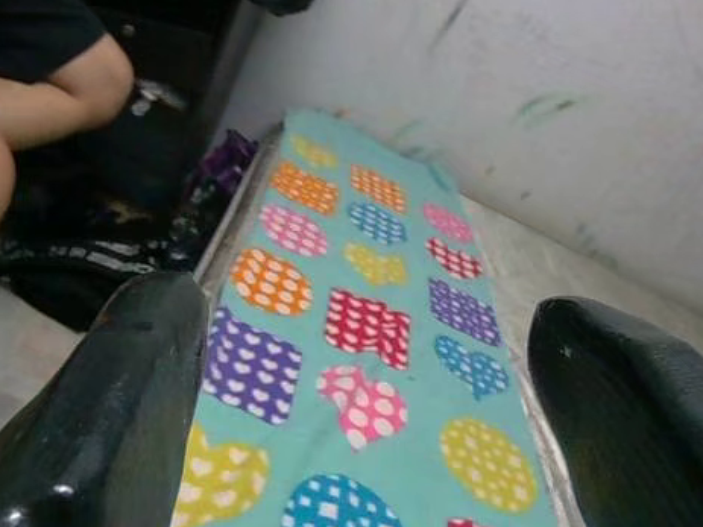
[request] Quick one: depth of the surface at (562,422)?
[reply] 9.3 cm
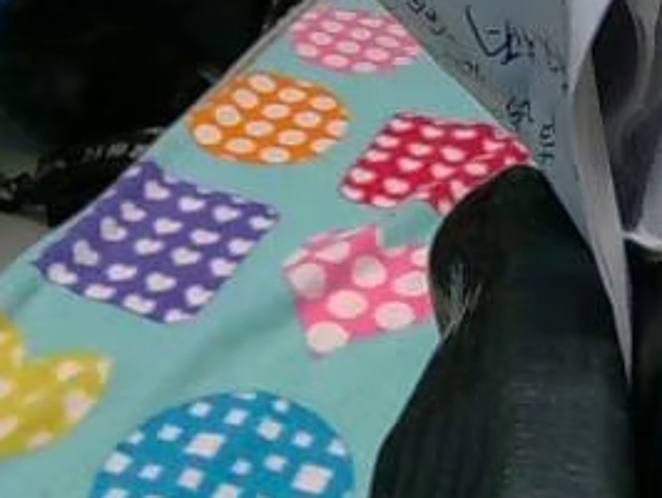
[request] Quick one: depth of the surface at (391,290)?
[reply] 67.7 cm
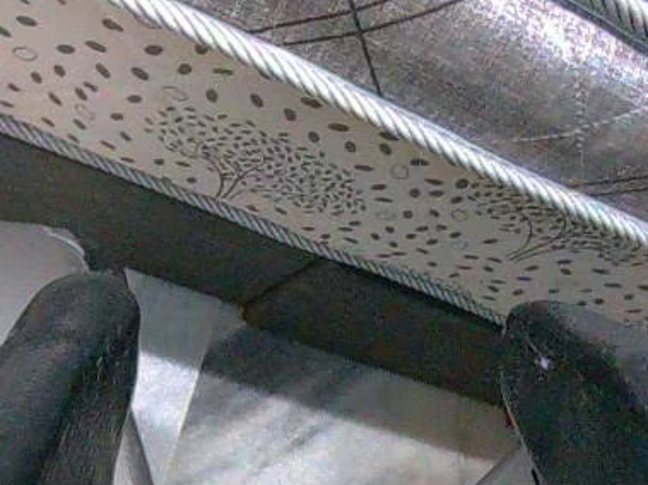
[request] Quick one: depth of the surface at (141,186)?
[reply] 37.8 cm
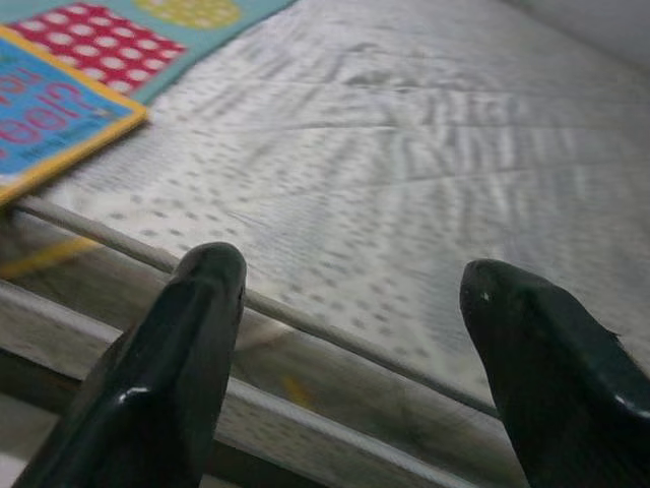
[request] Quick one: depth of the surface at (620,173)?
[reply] 66.4 cm
